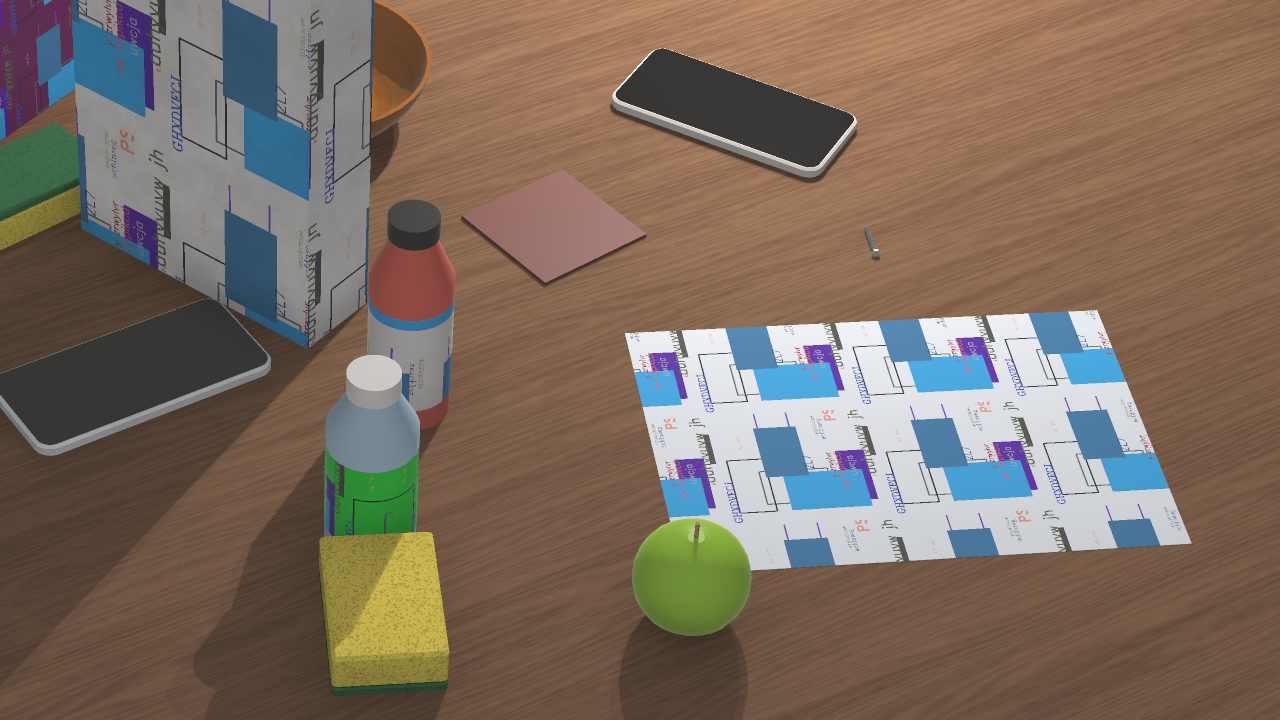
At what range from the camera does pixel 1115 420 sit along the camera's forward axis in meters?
2.024

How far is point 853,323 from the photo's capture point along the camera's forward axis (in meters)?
2.076

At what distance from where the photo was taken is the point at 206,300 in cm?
203.6

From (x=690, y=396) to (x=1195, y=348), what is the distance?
320mm

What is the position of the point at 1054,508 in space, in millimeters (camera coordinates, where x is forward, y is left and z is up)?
(1960, -240, -86)

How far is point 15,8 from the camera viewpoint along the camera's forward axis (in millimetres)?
2108

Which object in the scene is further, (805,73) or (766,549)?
(805,73)

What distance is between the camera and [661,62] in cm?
225.7

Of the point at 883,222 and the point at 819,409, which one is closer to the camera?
the point at 819,409

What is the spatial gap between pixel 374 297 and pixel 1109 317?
475 mm

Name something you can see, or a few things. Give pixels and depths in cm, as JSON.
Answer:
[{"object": "bottle", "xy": [371, 453], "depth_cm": 182.7}]

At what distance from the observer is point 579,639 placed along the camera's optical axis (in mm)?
1852

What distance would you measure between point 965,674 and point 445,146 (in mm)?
545

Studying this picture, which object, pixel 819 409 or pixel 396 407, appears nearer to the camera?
pixel 396 407

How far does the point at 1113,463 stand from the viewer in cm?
199.4

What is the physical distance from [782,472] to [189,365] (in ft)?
1.159

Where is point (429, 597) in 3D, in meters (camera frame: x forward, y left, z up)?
(1.828, 0.113, -0.128)

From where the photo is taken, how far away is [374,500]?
1.849m
